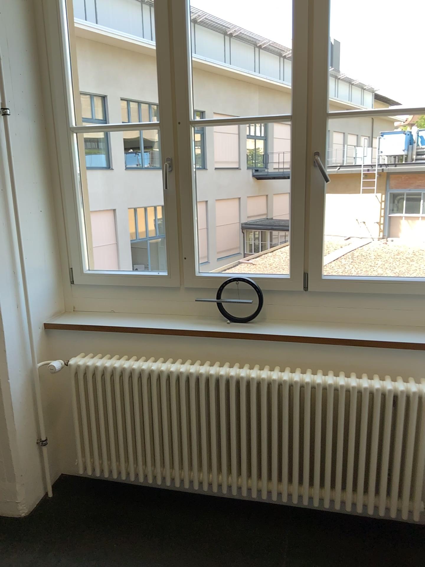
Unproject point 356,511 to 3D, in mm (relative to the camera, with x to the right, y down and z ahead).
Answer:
(636, 1029, 2068)

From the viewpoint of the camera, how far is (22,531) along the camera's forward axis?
2170mm

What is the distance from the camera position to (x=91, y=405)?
7.40ft

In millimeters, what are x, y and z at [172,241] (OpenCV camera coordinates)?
(-189, -174, 2285)

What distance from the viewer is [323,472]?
6.93 feet

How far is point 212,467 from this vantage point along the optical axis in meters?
2.19

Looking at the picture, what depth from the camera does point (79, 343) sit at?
7.84 ft

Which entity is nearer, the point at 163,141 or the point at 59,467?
the point at 163,141

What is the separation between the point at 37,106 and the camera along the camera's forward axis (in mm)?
2301

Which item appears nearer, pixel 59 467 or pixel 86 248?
pixel 59 467

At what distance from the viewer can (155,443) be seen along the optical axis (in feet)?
7.30

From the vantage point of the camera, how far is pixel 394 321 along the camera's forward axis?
2.14 meters

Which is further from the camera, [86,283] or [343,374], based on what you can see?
[86,283]

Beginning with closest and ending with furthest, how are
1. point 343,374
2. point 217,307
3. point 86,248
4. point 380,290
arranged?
point 343,374 → point 380,290 → point 217,307 → point 86,248

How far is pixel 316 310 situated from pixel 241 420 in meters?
0.63

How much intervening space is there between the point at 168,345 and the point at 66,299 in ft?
2.17

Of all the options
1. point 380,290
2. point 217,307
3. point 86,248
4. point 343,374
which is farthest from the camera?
point 86,248

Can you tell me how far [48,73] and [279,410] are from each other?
197 centimetres

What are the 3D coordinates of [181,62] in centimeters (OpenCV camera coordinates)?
(-13, -97, 211)

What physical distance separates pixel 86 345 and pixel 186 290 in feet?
1.89

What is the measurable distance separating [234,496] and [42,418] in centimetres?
104

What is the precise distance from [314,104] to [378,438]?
4.70ft

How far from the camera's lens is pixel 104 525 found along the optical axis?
2195mm
